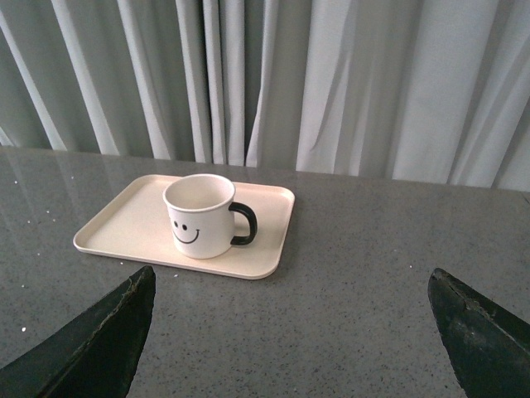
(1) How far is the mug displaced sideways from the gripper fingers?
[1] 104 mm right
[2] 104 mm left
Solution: 2
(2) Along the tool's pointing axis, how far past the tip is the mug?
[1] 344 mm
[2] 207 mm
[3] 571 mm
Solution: 1
